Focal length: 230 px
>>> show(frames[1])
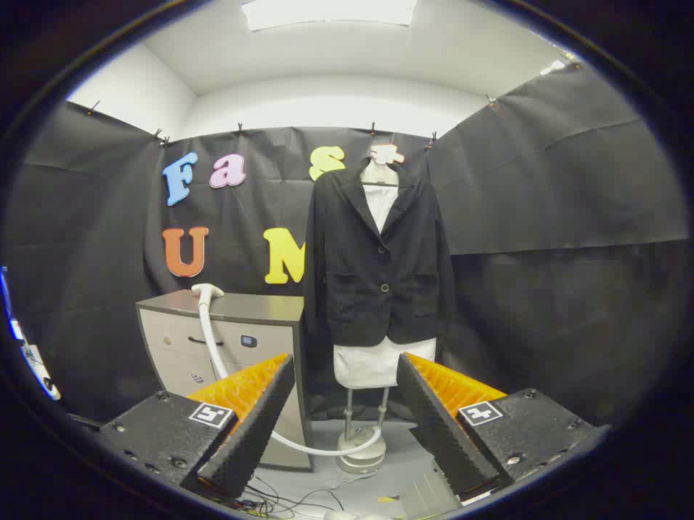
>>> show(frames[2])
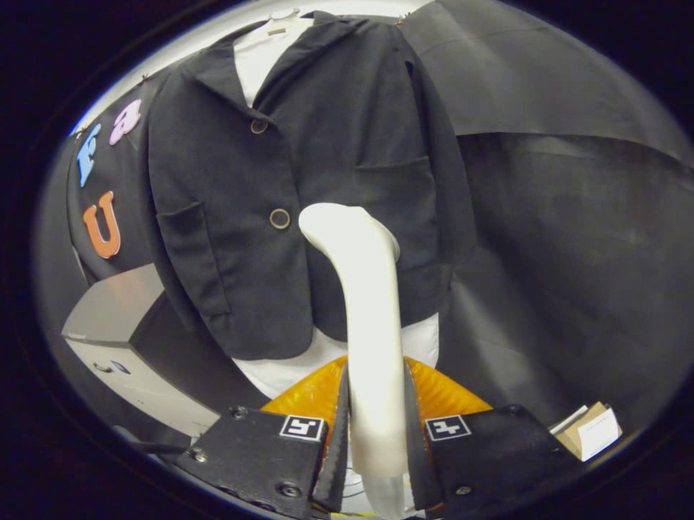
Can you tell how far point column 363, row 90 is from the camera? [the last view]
Approx. 8.0 inches.
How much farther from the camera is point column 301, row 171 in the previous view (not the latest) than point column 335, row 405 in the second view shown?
40.1 inches.
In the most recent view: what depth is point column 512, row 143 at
Approx. 12.7 inches.
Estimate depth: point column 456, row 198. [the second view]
Approx. 10.9 inches.
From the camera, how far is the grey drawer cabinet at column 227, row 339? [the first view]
Approx. 20.3 inches.
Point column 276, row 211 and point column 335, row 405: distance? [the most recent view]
Approx. 8.4 inches.
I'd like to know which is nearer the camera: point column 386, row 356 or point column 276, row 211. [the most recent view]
Point column 386, row 356.
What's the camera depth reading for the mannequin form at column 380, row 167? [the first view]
Approx. 29.1 inches.
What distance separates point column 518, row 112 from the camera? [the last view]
Approx. 10.1 inches.
